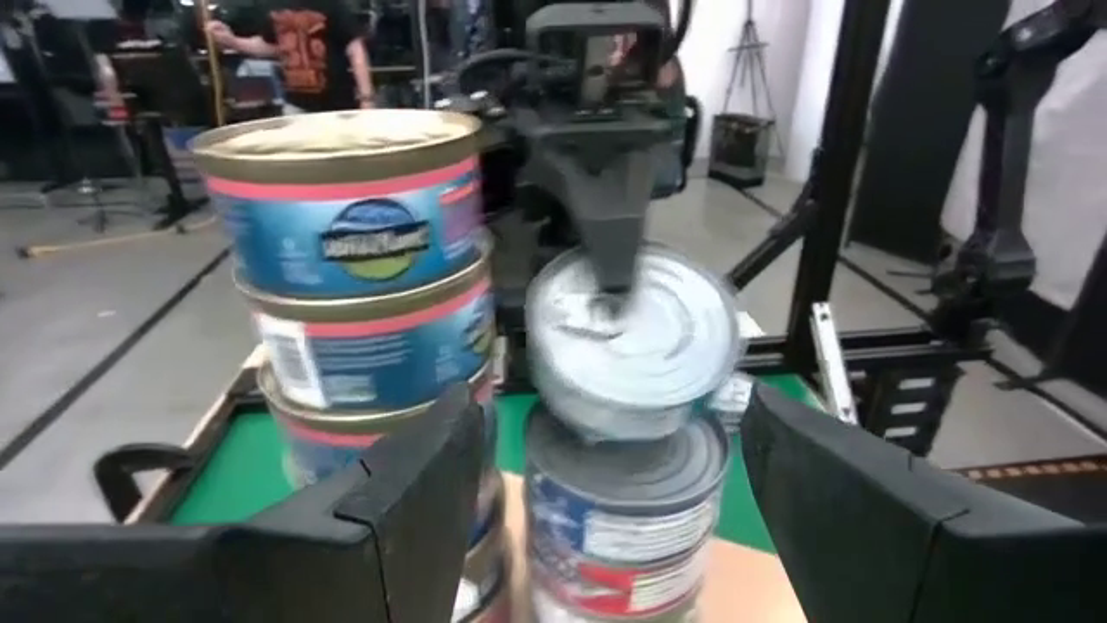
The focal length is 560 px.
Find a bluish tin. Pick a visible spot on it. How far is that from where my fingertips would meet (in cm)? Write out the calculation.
Where the fingertips would meet: at (610, 414), depth ≈ 11.0 cm
Bluish tin: at (371, 353), depth ≈ 17.1 cm
Ahead = object depth - fingertip depth = 17.1 - 11.0 = 6.1 cm
Right of the fingertips ≈ -6.8 cm
Down from the fingertips ≈ -0.8 cm
Straight-line distance = sqrt(ahead^2 + right^2 + down^2) = sqrt(6.1^2 + (-6.8)^2 + (-0.8)^2) = 9.2 cm
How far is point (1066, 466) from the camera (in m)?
1.727
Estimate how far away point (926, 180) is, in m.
2.854
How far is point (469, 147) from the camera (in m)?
0.171
